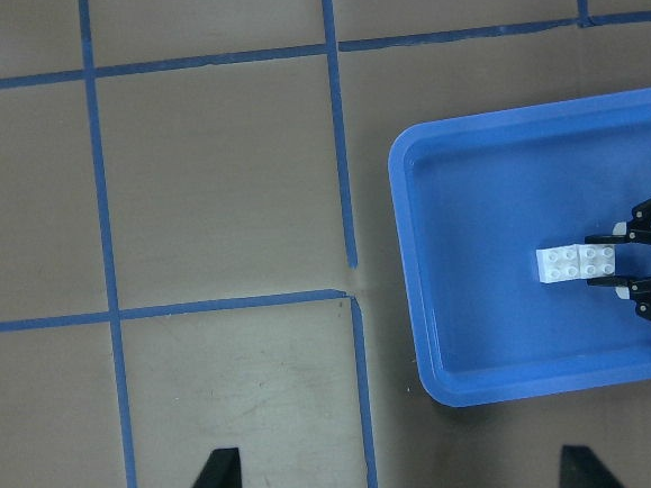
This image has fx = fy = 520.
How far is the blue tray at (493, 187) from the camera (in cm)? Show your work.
True span ≈ 26.2 cm
Opposite edges: (550, 104), (592, 385)
Span in pixels = √((592 - 550)² + (385 - 104)²) = 284 px
Distance = focal length × true span / span in pixels = 520 × 26.2 / 284 = 48.0 cm
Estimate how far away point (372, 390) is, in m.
0.518
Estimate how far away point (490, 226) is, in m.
0.511
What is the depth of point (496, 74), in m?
0.509
